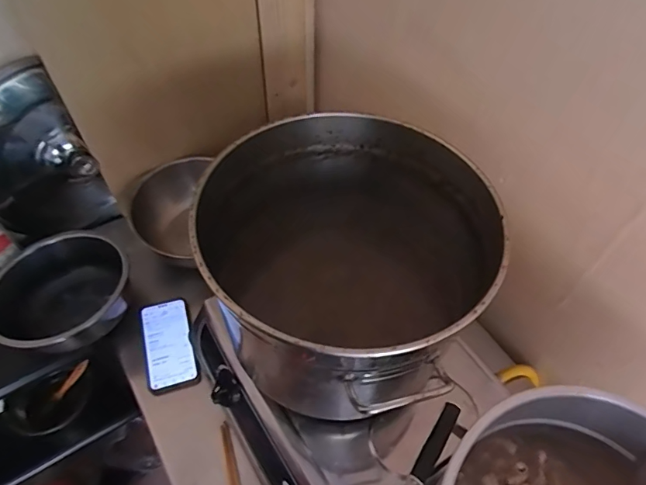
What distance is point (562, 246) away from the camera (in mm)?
617

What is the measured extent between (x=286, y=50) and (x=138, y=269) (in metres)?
0.514

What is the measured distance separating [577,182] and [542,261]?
0.139 metres

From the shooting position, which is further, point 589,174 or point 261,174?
point 261,174

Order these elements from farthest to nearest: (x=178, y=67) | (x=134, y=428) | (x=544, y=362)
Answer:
(x=134, y=428) > (x=178, y=67) > (x=544, y=362)

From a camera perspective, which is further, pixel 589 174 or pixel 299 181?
pixel 299 181

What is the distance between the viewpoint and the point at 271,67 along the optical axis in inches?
36.19

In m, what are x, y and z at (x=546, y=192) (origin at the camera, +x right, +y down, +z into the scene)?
(0.308, -0.068, 0.611)

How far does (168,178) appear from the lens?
914 millimetres

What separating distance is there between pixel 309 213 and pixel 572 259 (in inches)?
15.23

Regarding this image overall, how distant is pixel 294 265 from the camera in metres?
0.688

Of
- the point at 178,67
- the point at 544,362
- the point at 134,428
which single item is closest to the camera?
the point at 544,362

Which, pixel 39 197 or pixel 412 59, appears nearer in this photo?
pixel 412 59

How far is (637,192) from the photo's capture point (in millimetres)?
505

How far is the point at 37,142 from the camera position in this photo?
2.693 feet

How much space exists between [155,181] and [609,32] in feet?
2.518

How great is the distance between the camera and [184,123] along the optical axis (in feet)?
3.290

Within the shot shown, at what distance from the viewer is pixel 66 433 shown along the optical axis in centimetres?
100.5

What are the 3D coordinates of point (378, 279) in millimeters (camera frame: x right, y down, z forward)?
(81, 54, 645)

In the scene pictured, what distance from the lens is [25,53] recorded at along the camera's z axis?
713 mm

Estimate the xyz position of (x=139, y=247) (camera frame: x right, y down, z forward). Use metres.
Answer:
(-0.350, 0.010, 0.891)

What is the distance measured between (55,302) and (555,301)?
2.889ft

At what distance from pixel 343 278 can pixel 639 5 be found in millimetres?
452
